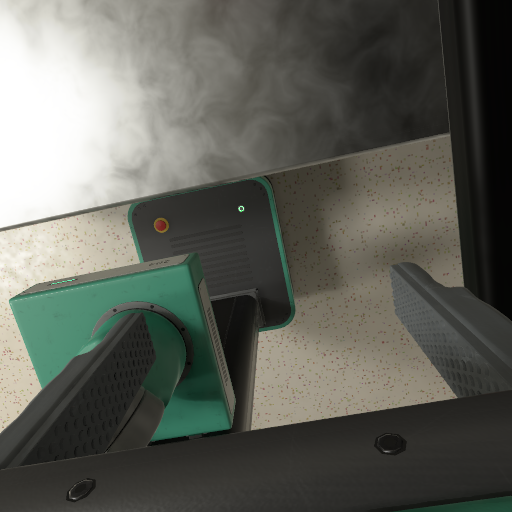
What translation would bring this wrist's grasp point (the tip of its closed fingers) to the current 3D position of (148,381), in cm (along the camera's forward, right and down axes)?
(35.0, -14.6, 13.8)

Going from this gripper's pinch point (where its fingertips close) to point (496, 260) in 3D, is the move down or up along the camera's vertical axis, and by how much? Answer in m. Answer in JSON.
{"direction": "up", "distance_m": 0.024}

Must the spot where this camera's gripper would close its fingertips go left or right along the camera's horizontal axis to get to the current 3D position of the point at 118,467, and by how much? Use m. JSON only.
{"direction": "left", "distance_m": 0.029}

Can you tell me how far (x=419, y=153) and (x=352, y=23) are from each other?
987 millimetres

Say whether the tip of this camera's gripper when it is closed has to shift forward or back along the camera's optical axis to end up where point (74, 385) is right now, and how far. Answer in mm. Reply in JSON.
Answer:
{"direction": "back", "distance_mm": 55}

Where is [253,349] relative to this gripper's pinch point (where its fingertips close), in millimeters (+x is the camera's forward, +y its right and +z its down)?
(851, -12, 211)

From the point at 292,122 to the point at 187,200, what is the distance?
71.7 cm

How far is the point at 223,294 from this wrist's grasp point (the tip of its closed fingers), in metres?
1.15

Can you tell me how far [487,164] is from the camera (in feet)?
0.62

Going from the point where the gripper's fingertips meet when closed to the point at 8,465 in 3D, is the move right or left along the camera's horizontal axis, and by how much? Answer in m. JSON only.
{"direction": "left", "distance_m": 0.064}

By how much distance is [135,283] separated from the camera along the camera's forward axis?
24.04 inches

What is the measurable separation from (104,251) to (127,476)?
5.299ft

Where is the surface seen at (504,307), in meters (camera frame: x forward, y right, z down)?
(0.205, 0.125, 0.026)

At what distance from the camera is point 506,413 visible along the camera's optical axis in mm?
63

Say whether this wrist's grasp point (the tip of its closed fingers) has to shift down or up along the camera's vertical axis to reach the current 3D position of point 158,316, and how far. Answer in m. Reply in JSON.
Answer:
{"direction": "down", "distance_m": 0.064}

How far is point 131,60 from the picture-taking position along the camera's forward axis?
583 millimetres

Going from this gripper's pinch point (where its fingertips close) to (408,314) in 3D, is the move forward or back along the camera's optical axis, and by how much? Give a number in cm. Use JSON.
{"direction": "back", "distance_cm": 2.4}

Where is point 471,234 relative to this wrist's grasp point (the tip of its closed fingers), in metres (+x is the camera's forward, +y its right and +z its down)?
(0.021, 0.103, -0.037)

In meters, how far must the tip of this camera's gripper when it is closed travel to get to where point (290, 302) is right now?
1.16

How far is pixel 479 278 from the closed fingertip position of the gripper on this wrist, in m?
0.11
